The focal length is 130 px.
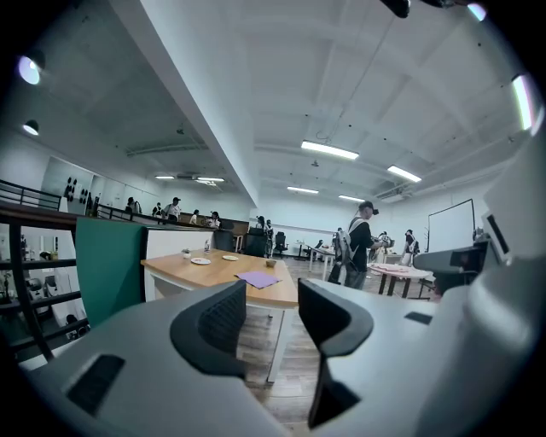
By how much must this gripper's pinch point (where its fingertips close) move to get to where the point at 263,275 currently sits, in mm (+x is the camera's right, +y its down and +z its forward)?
(-68, 372, 796)

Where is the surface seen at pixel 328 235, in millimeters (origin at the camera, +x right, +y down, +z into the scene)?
(2566, 778, 5518)

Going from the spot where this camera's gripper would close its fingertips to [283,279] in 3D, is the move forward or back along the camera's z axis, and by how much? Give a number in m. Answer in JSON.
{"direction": "forward", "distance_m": 0.771}

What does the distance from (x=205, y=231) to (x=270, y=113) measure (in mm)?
2713

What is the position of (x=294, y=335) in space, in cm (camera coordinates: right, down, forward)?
(25.3, 127.3, 108.8)

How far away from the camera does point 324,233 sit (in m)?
5.527

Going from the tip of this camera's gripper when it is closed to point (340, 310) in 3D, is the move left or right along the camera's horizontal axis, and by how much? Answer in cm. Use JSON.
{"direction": "right", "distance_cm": 2.9}

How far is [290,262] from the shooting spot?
15.732 ft

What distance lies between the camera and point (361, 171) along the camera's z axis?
373.4cm

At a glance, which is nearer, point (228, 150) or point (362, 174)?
point (228, 150)

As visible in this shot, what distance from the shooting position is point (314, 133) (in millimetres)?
2762

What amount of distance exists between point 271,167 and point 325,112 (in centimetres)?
268.6

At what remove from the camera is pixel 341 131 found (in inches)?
97.56

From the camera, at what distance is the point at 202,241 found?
4.612ft

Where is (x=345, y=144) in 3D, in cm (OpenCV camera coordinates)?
(196.7, -196.1, 288.7)

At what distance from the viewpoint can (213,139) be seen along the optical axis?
4.693ft

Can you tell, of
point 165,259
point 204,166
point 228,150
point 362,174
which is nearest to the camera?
point 165,259

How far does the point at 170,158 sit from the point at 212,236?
459.6cm

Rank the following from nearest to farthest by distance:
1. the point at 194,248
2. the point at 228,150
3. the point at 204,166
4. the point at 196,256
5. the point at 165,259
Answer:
the point at 165,259
the point at 196,256
the point at 194,248
the point at 228,150
the point at 204,166

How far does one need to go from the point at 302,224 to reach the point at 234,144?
431.1cm

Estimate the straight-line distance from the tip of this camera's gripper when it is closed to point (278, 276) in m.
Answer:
0.919

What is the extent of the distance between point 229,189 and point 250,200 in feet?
4.847

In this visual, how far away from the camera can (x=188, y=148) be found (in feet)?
11.195

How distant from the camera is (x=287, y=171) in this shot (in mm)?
4675

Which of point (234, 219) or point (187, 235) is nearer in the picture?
point (187, 235)

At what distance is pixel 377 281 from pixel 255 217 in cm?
496.8

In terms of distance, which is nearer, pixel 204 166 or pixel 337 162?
pixel 337 162
